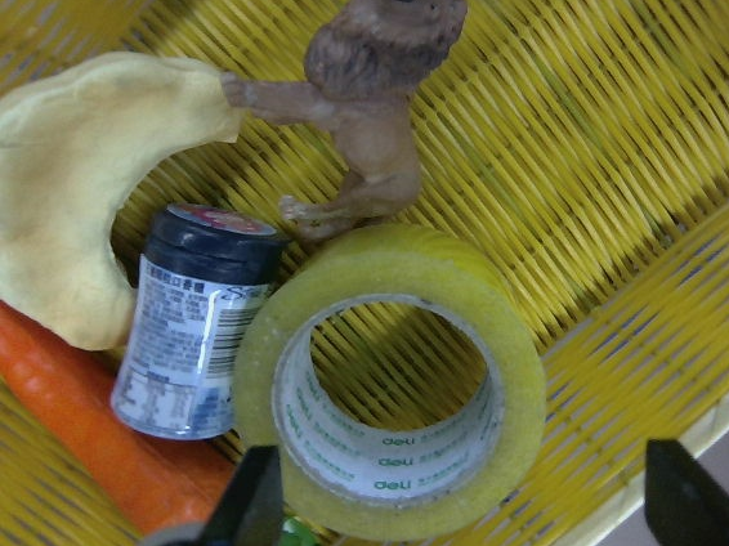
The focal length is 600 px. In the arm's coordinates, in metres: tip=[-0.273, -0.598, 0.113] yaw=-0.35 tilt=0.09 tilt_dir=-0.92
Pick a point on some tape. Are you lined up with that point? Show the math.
Tape: pixel (388, 381)
Spot straight below the gripper: (425, 338)
Error right in the image ≈ -0.017 m
Error up in the image ≈ -0.019 m
Image right, in the arm's axes = (cos(yaw), sin(yaw)) = (cos(-0.35), sin(-0.35)) = (0.939, -0.343)
Image up, in the arm's axes = (-sin(yaw), cos(yaw)) = (0.343, 0.939)
Move = error right × image right + error up × image up = -0.017 × (0.939, -0.343) + (-0.019) × (0.343, 0.939) = (-0.022, -0.012) m
Target = tip + move = (-0.273, -0.598) + (-0.022, -0.012) = (-0.295, -0.610) m
Distance to move = √((-0.022)² + (-0.012)²) = 0.025 m
Lined up (within 0.02 m)? 0.025 ≥ 0.02, so no
